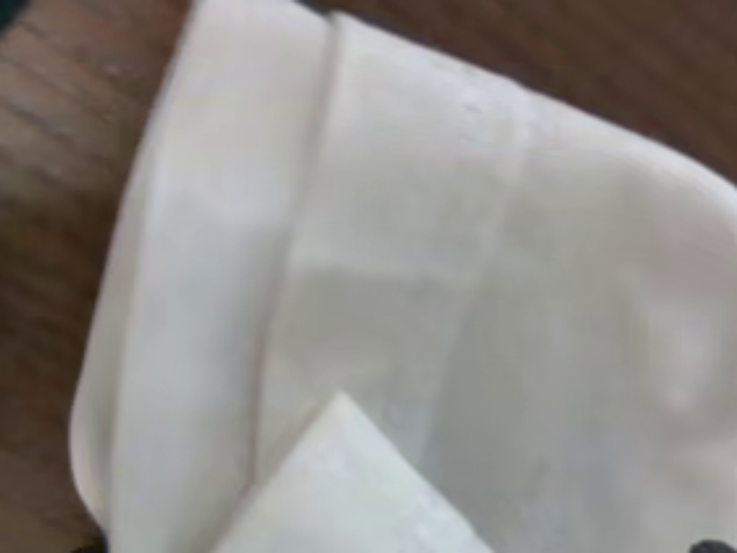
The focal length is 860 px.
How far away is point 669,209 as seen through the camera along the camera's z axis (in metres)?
0.096

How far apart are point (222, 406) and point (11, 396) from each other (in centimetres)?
2.2

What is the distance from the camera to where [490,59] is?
0.317 feet

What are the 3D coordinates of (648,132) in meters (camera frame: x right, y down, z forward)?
(0.034, -0.017, 0.103)

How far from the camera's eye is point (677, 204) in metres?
0.096

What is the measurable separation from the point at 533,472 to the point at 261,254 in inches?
1.63

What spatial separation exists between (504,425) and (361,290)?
0.024 metres

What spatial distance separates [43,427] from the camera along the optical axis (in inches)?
3.67

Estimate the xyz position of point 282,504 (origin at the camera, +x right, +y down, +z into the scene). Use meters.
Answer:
(-0.009, 0.024, 0.090)

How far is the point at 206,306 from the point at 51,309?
1.7 centimetres

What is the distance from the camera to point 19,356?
9.1 cm

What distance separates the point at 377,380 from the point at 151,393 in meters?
0.024

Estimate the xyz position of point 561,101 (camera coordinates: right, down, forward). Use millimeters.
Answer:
(23, -20, 99)

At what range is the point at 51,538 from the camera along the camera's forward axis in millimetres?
96

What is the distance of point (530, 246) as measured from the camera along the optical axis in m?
0.096

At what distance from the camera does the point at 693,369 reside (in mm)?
102

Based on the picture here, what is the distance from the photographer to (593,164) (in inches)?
3.72

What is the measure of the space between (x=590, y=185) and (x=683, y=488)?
4.1 cm
